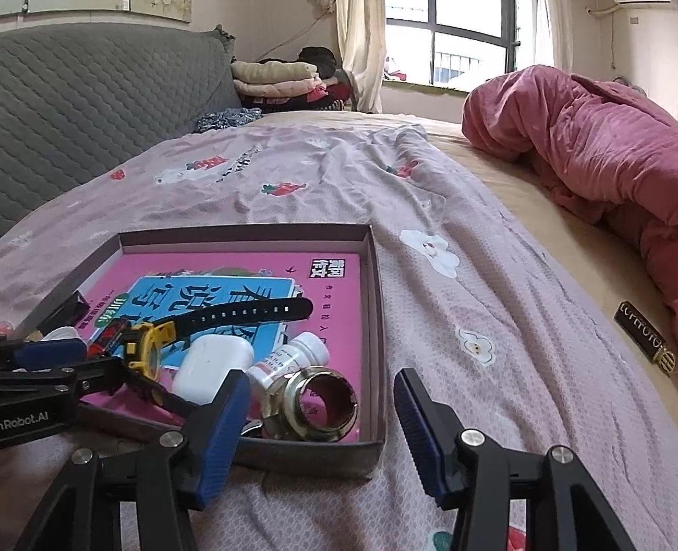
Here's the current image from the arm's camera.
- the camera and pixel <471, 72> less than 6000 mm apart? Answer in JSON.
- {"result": true}
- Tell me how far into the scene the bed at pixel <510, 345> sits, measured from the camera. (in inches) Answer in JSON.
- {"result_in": 9}
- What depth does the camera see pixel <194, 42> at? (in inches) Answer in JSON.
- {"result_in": 46}
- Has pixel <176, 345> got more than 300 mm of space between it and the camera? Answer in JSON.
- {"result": false}
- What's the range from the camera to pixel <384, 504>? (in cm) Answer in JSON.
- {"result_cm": 13}
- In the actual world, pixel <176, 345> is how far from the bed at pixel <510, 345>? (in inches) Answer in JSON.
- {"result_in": 10}
